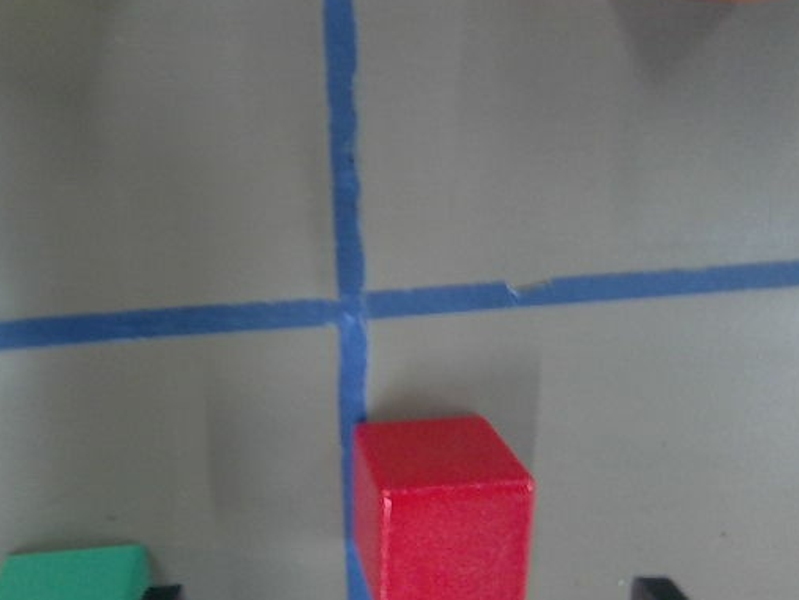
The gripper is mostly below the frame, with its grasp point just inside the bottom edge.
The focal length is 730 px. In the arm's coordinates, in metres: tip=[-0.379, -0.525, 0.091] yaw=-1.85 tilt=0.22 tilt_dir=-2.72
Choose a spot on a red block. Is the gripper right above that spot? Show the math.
Red block: at (444, 495)
Going straight down, the gripper lands at: (340, 419)
Error right in the picture ≈ 0.025 m
Error up in the picture ≈ -0.006 m
Picture right, in the arm's axes = (cos(yaw), sin(yaw)) = (cos(-1.85), sin(-1.85)) = (-0.276, -0.961)
Picture up, in the arm's axes = (-sin(yaw), cos(yaw)) = (0.961, -0.276)
Move = error right × picture right + error up × picture up = 0.025 × (-0.276, -0.961) + (-0.006) × (0.961, -0.276) = (-0.013, -0.022) m
New position = tip + move = (-0.379, -0.525) + (-0.013, -0.022) = (-0.392, -0.547) m
Distance to move = √((-0.013)² + (-0.022)²) = 0.026 m
Lined up (within 0.02 m)? 0.026 ≥ 0.02, so no
